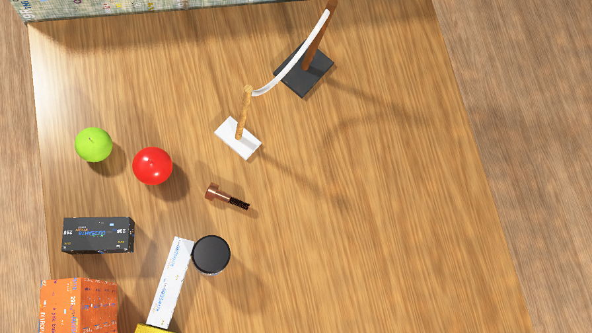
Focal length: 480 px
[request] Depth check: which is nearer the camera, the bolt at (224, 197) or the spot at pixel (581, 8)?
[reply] The bolt at (224, 197).
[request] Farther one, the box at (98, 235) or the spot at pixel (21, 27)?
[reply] The spot at pixel (21, 27).
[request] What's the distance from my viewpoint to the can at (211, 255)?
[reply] 36.0 in.
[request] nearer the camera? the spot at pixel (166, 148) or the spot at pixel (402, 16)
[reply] The spot at pixel (166, 148).
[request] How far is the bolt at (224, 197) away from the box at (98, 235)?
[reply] 10.3 in.
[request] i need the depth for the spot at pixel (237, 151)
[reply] 42.4 in.
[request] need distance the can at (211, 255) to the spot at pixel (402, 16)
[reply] 31.9 in.
